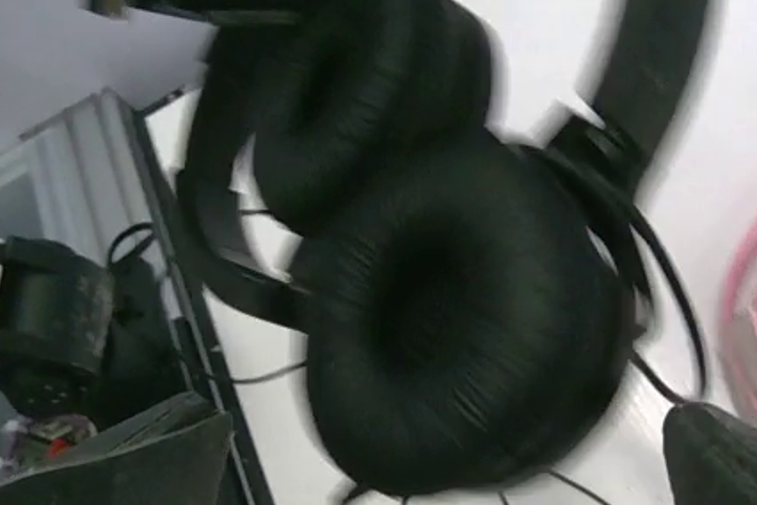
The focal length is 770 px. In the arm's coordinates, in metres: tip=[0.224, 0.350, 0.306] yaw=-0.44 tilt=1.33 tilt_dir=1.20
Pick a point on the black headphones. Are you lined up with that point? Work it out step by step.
Black headphones: at (464, 297)
Going straight down, the gripper lands at: (443, 414)
Offset right in the image ≈ 0.008 m
Offset up in the image ≈ 0.018 m
Image right, in the arm's axes = (cos(yaw), sin(yaw)) = (cos(-0.44), sin(-0.44)) = (0.905, -0.426)
Image up, in the arm's axes = (-sin(yaw), cos(yaw)) = (0.426, 0.905)
Move = offset right × image right + offset up × image up = 0.008 × (0.905, -0.426) + 0.018 × (0.426, 0.905) = (0.015, 0.013) m
Target = tip + move = (0.224, 0.350) + (0.015, 0.013) = (0.239, 0.363) m
Distance to move = √(0.015² + 0.013²) = 0.01985 m
Lined up (within 0.02 m)? 0.01985 < 0.02, so yes
